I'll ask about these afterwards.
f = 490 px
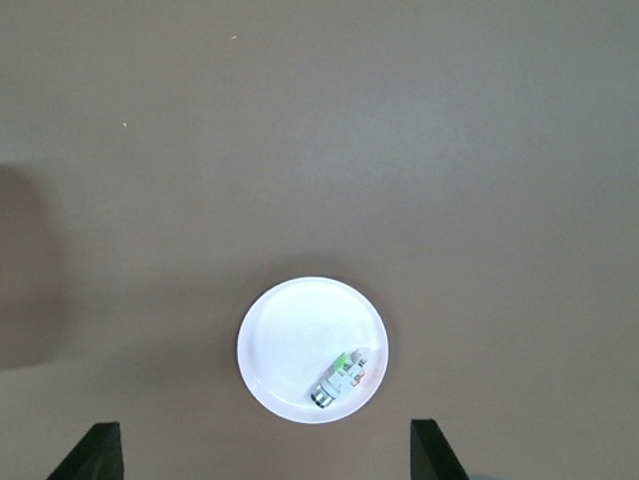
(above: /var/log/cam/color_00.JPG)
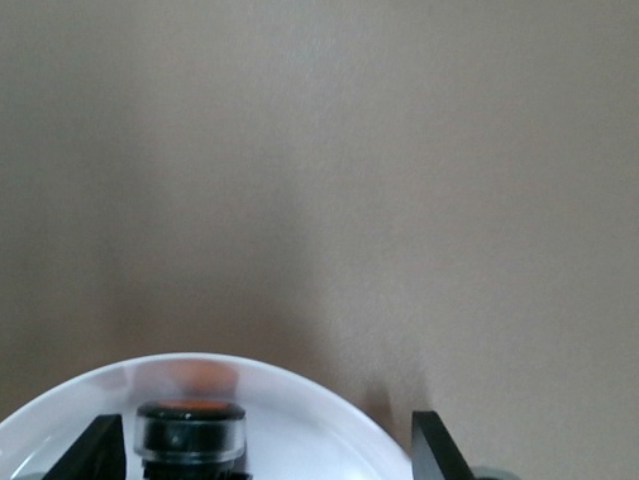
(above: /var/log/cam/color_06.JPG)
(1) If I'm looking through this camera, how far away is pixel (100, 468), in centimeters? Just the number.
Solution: 12.9
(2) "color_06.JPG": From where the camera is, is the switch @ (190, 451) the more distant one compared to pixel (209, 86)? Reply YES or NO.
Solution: NO
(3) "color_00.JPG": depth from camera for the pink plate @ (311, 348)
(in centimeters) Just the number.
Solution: 60.3
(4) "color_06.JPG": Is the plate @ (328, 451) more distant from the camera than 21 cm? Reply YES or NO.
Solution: NO
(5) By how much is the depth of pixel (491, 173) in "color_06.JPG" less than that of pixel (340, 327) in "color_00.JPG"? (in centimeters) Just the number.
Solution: 39.8
